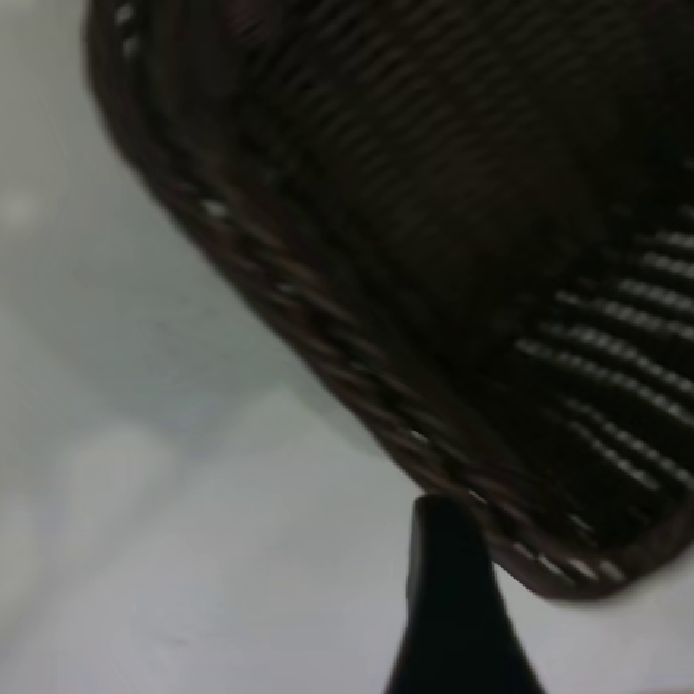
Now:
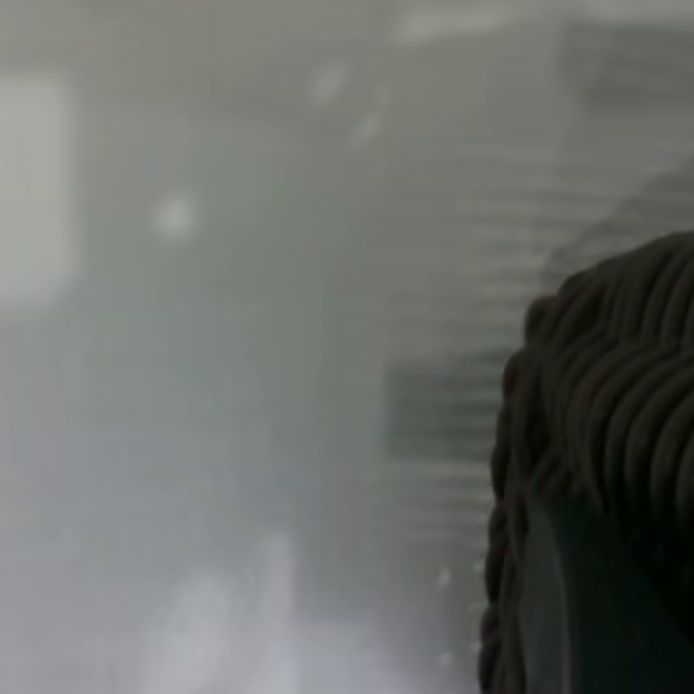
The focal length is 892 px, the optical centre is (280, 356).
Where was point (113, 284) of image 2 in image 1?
out of view
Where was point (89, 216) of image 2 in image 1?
out of view
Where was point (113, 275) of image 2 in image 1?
out of view
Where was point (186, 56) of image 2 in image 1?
out of view
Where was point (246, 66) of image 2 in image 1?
out of view
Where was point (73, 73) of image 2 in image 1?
out of view
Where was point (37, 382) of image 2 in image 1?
out of view
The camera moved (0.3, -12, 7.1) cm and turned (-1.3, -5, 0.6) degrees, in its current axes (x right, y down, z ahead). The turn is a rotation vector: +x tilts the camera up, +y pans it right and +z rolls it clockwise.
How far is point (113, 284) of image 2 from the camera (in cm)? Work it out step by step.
In image 1: out of view, so can't triangulate
Estimated depth ≈ 18.7 cm
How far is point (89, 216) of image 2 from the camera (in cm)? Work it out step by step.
In image 1: out of view, so can't triangulate
Estimated depth ≈ 18.3 cm
